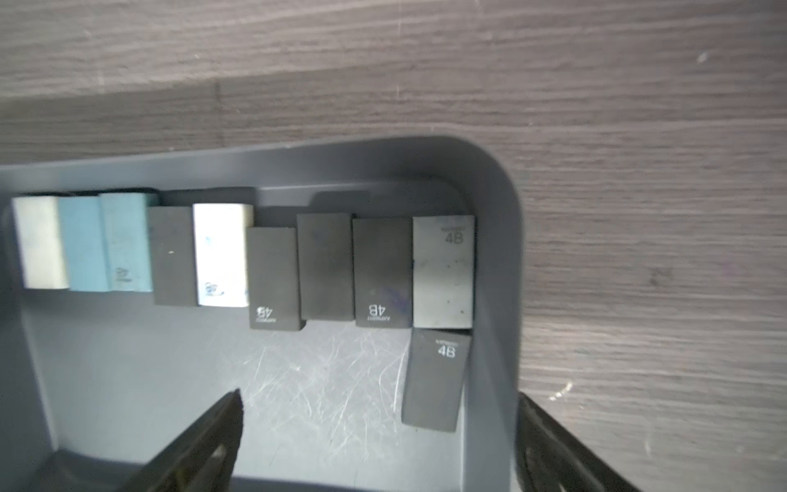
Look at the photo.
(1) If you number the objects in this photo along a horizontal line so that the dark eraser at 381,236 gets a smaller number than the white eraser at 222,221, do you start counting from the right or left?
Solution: Right.
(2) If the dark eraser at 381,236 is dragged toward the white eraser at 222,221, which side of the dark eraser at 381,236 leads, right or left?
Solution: Left.
